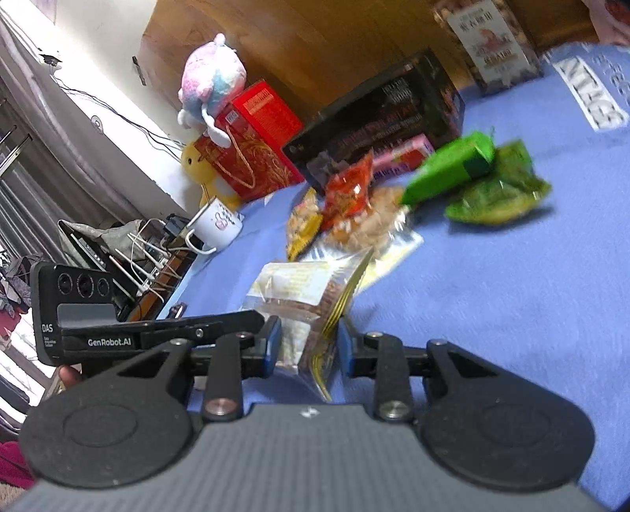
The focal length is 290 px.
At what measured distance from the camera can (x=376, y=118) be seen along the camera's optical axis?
0.851 ft

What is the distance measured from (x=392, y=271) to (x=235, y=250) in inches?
13.68

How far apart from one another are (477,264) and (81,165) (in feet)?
4.168

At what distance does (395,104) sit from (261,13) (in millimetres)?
355

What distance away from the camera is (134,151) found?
739mm

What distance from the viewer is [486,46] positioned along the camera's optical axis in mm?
212

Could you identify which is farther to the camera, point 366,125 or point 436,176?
point 366,125

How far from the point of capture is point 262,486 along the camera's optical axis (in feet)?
0.111

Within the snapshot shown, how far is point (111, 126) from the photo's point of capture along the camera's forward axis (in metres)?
0.688

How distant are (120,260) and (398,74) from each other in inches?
35.30

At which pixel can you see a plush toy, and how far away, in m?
[213, 79], 0.418 m

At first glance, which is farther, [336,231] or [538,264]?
[336,231]

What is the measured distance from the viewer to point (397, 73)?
8.57 inches

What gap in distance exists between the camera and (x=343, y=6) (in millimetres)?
323

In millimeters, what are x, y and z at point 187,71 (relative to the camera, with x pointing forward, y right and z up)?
(419, -219, 331)

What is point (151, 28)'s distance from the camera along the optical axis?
0.462 meters

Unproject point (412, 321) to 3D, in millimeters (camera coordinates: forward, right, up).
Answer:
(148, 56, -36)

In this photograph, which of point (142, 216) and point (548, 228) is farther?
point (142, 216)
